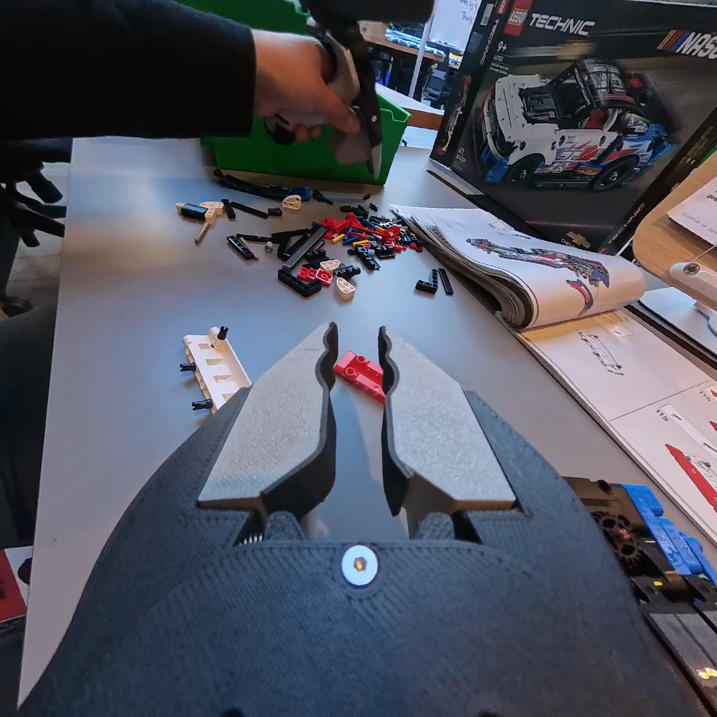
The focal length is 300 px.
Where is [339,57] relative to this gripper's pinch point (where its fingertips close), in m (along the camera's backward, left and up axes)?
(-0.148, 0.018, 0.287)

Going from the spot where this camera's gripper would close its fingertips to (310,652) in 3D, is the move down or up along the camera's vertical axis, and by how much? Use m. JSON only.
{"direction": "down", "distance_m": 0.054}

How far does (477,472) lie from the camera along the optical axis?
0.070 m

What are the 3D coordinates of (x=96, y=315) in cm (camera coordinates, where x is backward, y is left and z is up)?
(-21.8, 19.0, 3.1)

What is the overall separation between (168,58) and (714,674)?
1.512 feet

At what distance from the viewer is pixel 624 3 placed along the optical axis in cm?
37.9

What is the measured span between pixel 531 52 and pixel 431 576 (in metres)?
0.737

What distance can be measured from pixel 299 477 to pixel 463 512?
3.6cm

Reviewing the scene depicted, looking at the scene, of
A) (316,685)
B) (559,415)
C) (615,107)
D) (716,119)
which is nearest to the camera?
(316,685)

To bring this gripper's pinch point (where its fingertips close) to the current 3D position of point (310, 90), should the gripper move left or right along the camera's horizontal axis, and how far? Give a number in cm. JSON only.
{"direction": "left", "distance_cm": 4.8}

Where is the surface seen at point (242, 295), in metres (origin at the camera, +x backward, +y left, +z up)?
(-0.265, 0.102, 0.055)

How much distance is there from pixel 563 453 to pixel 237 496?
0.780 feet

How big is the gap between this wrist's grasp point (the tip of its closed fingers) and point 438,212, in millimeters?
420

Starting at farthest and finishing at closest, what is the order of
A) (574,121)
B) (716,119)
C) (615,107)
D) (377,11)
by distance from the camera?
(574,121), (615,107), (716,119), (377,11)

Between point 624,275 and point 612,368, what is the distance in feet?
0.407

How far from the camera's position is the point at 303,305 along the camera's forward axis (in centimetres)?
27.2

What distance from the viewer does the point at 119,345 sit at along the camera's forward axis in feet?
0.673

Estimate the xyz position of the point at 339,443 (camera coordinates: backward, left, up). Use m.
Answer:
(-0.190, 0.012, -0.053)

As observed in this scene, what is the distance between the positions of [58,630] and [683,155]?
0.661 m

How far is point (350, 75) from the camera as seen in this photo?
30.6 cm

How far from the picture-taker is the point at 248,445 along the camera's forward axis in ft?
0.247

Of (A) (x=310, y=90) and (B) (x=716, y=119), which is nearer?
(A) (x=310, y=90)

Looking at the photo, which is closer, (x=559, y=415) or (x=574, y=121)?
(x=559, y=415)

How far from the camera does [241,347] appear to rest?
22.6 cm

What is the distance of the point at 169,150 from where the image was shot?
1.443 ft

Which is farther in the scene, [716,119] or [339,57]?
[716,119]

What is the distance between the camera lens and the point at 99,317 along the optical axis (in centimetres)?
21.8
